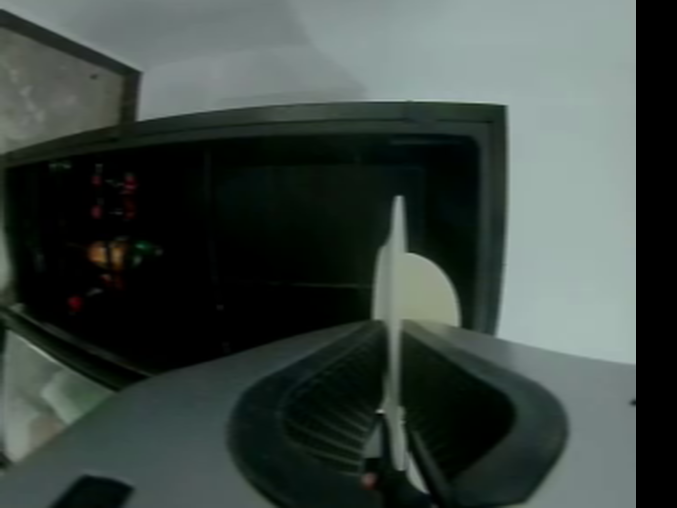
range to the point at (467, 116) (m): 0.215
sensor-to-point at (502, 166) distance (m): 0.221
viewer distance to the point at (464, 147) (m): 0.241
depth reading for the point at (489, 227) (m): 0.244
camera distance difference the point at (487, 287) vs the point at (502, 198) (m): 0.035
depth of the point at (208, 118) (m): 0.277
